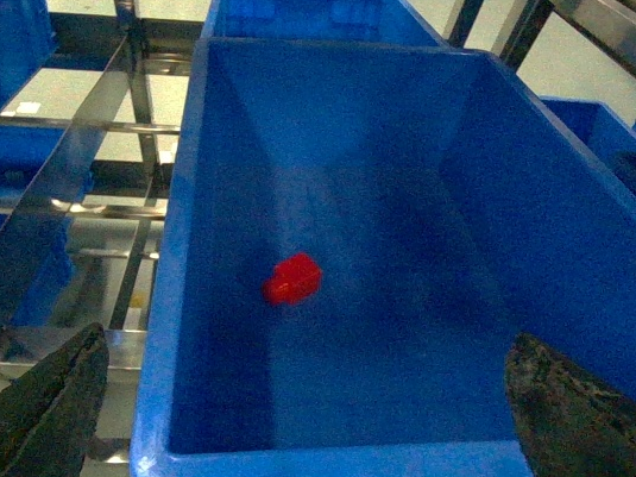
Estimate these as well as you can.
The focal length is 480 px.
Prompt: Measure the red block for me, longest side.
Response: About 63 millimeters.

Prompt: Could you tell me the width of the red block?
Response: Approximately 43 millimeters.

